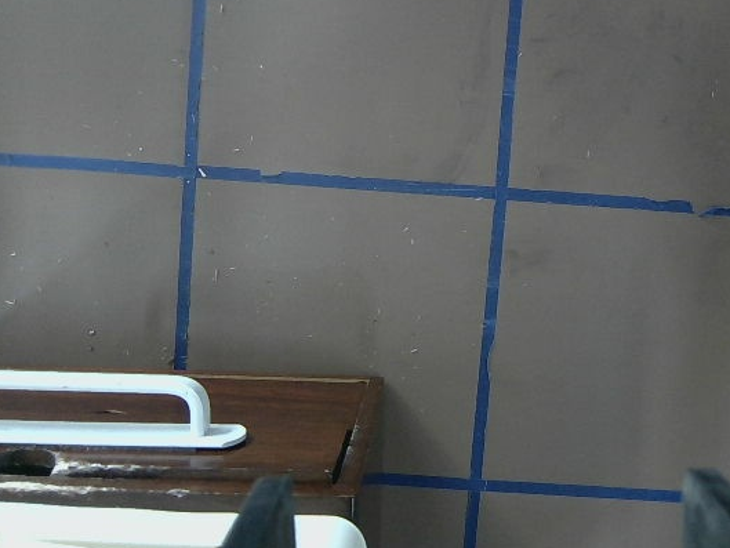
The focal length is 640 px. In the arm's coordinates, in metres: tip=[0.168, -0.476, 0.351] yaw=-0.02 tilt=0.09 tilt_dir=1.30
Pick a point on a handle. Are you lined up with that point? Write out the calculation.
Handle: at (204, 435)
Going straight down, the gripper lands at: (445, 322)
Offset right in the image ≈ -0.148 m
Offset up in the image ≈ -0.049 m
Image right, in the arm's axes = (cos(yaw), sin(yaw)) = (cos(-0.02), sin(-0.02)) = (1.000, -0.020)
Image up, in the arm's axes = (-sin(yaw), cos(yaw)) = (0.020, 1.000)
Move = offset right × image right + offset up × image up = -0.148 × (1.000, -0.020) + (-0.049) × (0.020, 1.000) = (-0.149, -0.046) m
Target = tip + move = (0.168, -0.476) + (-0.149, -0.046) = (0.019, -0.522) m
Length of the move = √((-0.149)² + (-0.046)²) = 0.156 m
Lined up (within 0.02 m)? 0.156 ≥ 0.02, so no
